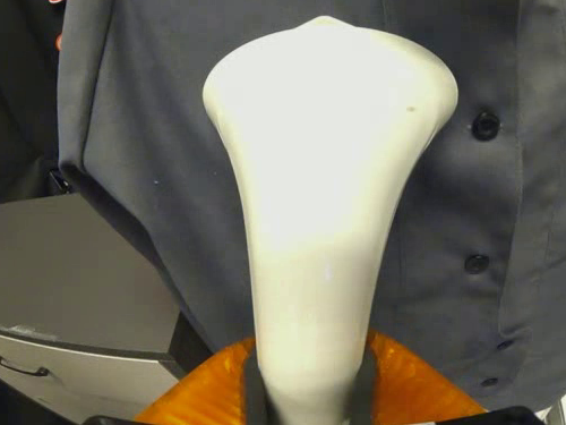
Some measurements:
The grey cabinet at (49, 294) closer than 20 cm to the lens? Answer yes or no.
No.
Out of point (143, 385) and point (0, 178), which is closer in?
Point (143, 385).
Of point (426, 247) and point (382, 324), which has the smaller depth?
Point (426, 247).
